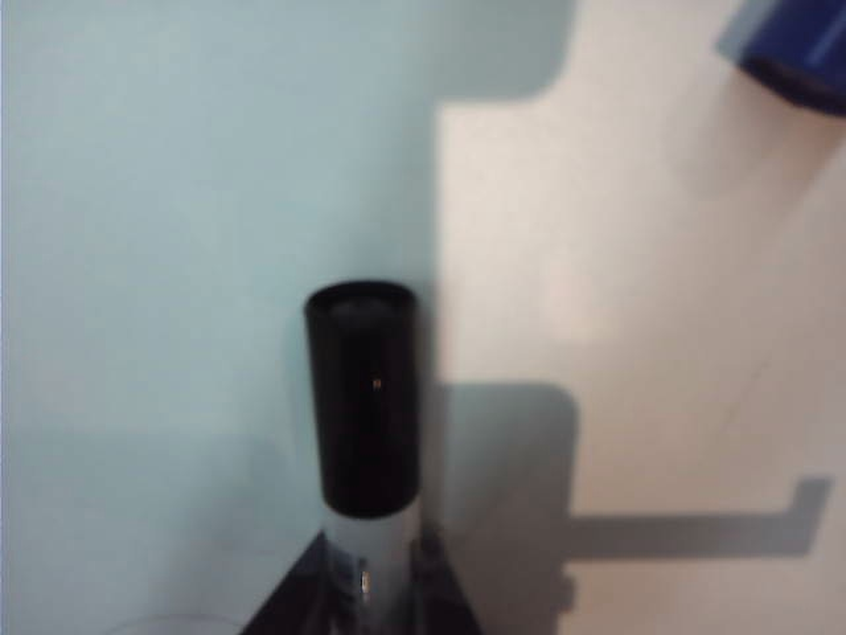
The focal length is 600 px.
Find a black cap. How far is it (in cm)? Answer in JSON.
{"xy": [360, 323], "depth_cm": 7.3}
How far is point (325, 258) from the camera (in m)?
0.082
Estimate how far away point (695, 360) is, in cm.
8.9
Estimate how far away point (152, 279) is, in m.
0.083
